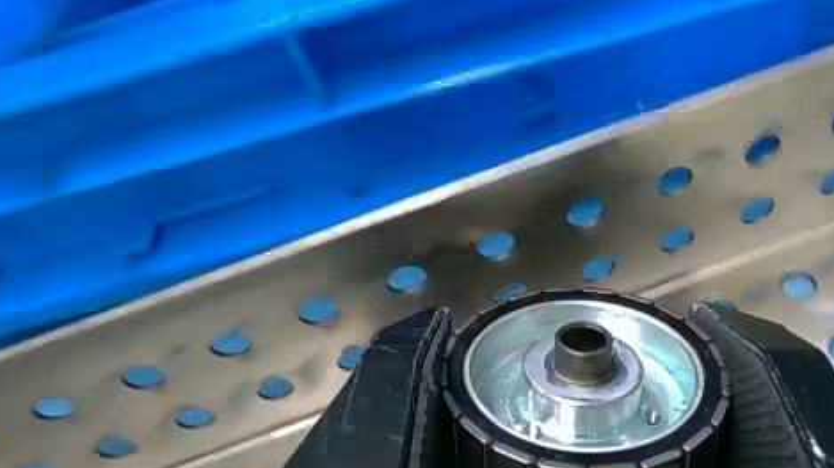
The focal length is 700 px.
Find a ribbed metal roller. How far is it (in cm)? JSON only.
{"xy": [587, 397], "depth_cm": 7.9}
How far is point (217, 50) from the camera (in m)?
0.107
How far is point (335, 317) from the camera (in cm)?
11.3
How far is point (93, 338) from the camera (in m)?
0.104
